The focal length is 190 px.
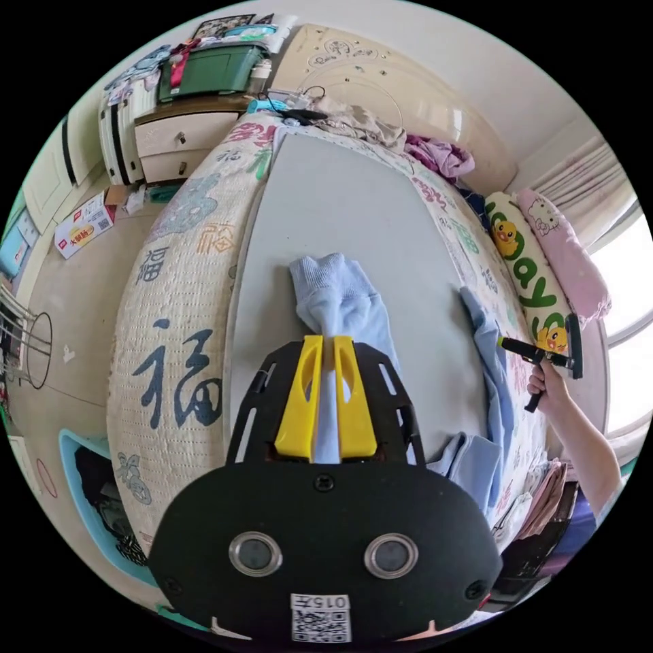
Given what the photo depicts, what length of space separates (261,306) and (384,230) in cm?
36.2

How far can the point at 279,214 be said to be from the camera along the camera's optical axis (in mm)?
316

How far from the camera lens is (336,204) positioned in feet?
1.272

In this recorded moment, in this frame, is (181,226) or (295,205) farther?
(295,205)

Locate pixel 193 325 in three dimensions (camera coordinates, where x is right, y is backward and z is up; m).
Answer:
(-0.191, -0.228, 0.010)

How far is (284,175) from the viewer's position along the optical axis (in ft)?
1.178

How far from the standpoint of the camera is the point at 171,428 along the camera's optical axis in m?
0.180

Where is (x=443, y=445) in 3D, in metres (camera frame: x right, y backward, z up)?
(0.226, -0.296, -0.221)

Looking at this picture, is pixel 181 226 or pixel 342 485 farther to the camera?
pixel 181 226

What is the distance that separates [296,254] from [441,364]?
1.162ft

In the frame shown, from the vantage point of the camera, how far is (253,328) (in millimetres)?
242

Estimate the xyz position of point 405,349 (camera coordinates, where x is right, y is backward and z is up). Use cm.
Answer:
(14.0, -33.5, -3.0)

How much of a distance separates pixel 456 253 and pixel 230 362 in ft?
2.594

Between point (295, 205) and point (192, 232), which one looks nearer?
point (192, 232)

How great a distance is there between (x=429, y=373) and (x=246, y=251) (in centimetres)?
39.7

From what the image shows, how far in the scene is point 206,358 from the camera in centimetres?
22.3

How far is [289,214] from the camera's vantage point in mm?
325

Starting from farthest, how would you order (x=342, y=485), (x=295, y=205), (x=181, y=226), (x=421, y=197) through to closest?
(x=421, y=197), (x=295, y=205), (x=181, y=226), (x=342, y=485)

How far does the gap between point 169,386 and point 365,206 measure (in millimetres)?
559

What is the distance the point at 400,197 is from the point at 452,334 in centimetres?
49.2

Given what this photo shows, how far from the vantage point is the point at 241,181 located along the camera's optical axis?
314mm

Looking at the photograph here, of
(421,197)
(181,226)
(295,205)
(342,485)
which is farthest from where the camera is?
(421,197)

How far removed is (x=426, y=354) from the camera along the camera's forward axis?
352mm
